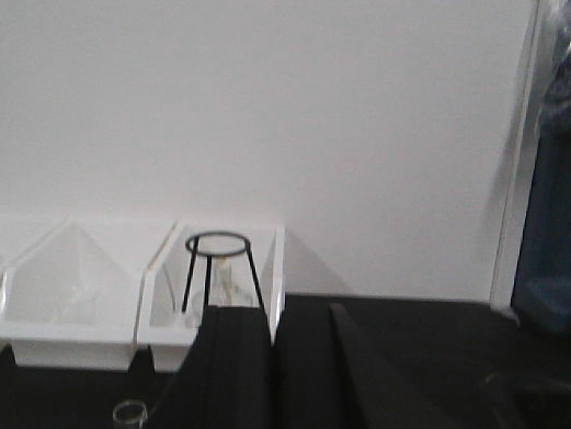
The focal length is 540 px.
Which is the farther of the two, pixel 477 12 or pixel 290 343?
pixel 477 12

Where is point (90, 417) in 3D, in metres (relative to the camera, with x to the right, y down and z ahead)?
(-0.197, 0.205, 0.553)

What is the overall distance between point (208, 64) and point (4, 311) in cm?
38.9

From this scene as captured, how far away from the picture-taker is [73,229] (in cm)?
76.9

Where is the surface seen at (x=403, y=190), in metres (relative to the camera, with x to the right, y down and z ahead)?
(0.167, -0.034, 0.772)

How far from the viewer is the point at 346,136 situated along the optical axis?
74.8 centimetres

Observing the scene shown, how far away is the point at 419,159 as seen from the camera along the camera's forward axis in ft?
2.488

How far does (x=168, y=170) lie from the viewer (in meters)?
0.764

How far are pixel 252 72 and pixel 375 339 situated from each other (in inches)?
15.22

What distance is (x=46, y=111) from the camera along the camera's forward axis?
73.8cm

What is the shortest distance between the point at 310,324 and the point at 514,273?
761 millimetres

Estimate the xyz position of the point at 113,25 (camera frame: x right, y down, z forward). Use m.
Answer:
(-0.225, -0.247, 0.703)

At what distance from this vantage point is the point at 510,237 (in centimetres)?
78.4

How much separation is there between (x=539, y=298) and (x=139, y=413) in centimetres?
59.3

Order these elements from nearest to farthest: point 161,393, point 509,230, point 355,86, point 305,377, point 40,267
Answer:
point 305,377 < point 161,393 < point 40,267 < point 355,86 < point 509,230

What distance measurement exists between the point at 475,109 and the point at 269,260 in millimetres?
347

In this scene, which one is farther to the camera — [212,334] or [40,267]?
[40,267]

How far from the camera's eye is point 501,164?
76.0 cm

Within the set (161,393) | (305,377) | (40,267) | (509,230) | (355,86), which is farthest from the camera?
(509,230)

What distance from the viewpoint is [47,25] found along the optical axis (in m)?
0.703

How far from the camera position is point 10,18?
70.0 cm

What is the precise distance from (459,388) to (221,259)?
1.014ft
